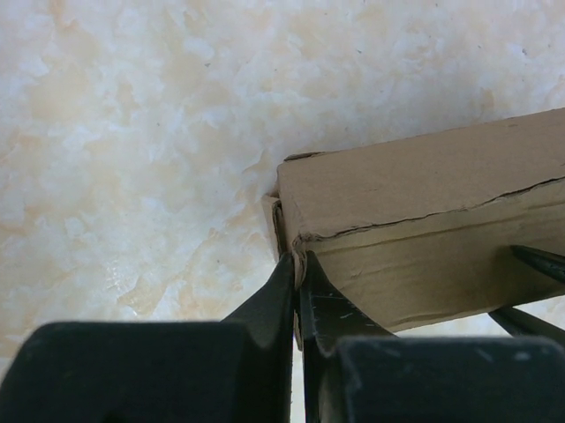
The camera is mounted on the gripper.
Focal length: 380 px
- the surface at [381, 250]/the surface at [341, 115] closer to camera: surface at [381, 250]
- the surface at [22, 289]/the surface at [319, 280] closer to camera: surface at [319, 280]
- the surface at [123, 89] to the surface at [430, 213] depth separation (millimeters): 164
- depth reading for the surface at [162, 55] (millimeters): 316
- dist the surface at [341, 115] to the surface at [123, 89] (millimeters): 182
